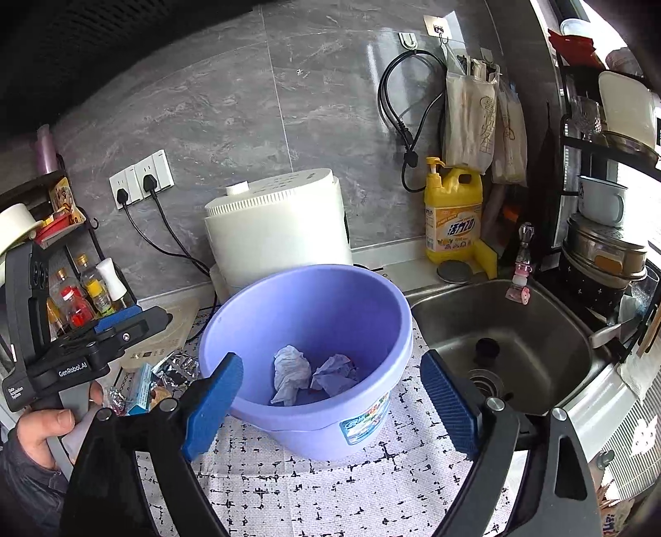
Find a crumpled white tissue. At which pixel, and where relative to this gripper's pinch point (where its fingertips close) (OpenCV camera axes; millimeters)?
(291,374), offset (-53, 83, 190)

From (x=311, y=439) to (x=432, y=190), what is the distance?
0.48 meters

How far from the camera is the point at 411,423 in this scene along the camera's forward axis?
0.27m

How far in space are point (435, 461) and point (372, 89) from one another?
62.7 cm

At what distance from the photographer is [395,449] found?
244mm

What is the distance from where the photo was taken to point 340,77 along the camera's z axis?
38.6 cm

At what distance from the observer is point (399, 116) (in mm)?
435

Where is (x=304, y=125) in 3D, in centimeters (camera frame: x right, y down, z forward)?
(-5.2, -31.4, 43.3)

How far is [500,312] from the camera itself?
0.49 metres

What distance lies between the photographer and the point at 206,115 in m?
0.39

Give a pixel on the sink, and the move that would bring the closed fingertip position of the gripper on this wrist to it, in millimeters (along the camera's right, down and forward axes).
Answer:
(495, 330), offset (393, 76, 376)

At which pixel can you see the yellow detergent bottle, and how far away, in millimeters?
(452,215), 483 millimeters

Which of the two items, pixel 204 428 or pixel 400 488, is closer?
pixel 204 428

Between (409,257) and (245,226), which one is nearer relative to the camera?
(245,226)

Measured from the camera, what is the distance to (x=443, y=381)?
0.09 metres

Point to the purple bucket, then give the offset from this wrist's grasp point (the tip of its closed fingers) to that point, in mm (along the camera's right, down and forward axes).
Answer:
(305, 330), offset (-34, 26, 202)

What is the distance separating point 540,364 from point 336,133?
2.182ft

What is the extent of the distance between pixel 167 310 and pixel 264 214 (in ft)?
1.44

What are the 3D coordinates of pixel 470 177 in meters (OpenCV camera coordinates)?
(0.311, -0.235, 0.468)

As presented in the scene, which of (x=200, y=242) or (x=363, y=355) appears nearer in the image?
(x=363, y=355)

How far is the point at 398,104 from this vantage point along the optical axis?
1.382 ft
